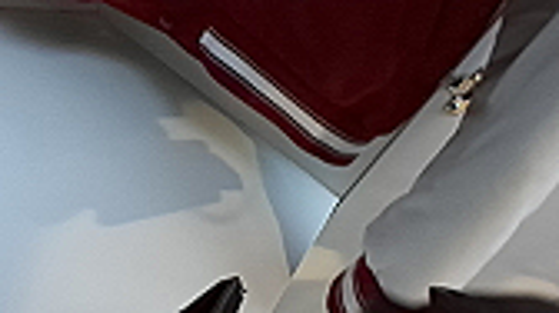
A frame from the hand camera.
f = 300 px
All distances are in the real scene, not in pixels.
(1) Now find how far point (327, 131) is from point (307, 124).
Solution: 0.8 inches
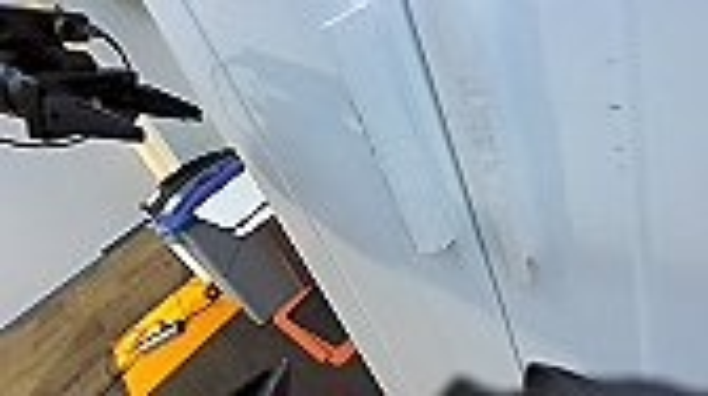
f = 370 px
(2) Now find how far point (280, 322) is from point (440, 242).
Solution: 55.1 inches
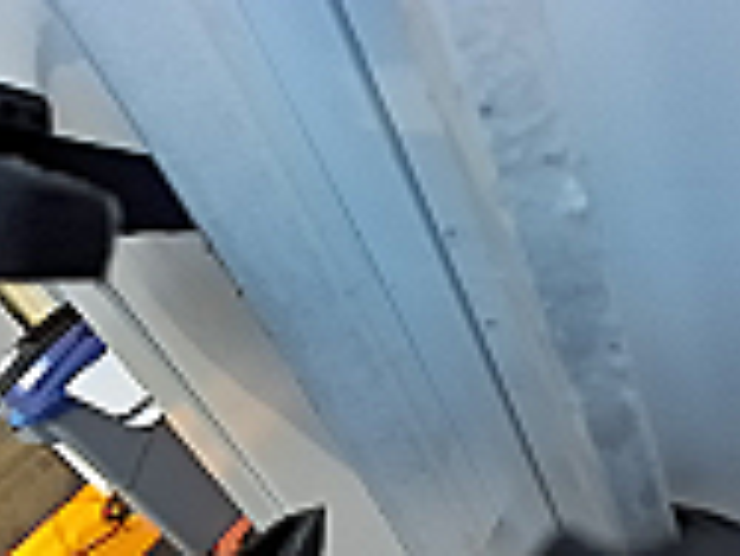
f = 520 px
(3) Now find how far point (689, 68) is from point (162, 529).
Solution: 60.4 inches
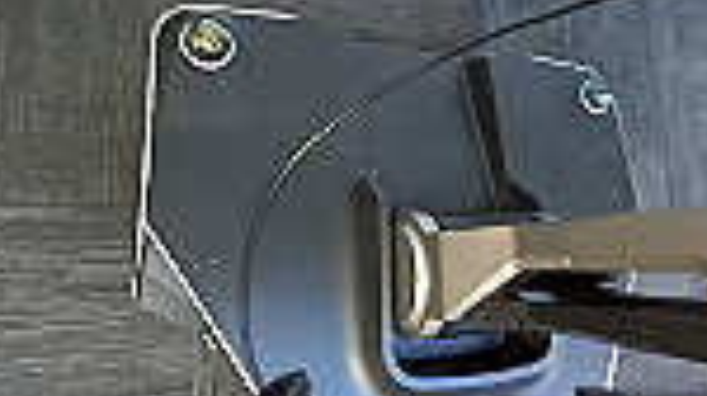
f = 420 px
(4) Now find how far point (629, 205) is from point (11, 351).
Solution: 35.7 inches
